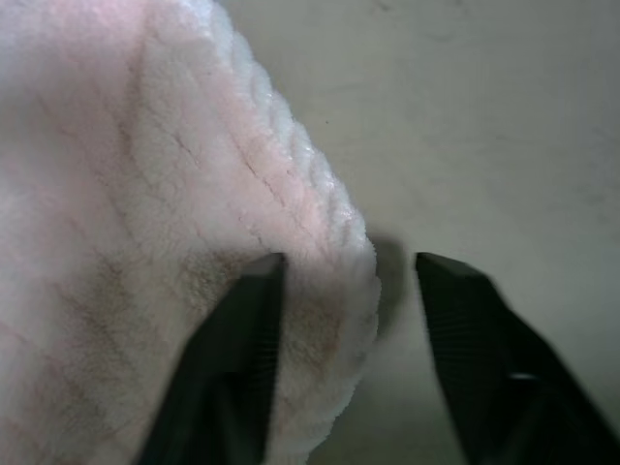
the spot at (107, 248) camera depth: 9.5 cm
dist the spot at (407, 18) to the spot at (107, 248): 12.5 cm
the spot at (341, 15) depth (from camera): 13.3 cm
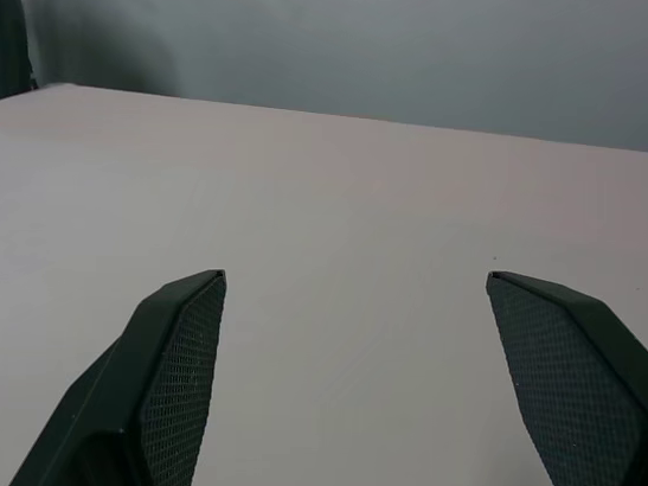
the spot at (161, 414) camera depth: 6.4 cm
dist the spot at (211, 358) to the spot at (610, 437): 6.8 cm
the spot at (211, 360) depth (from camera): 9.3 cm
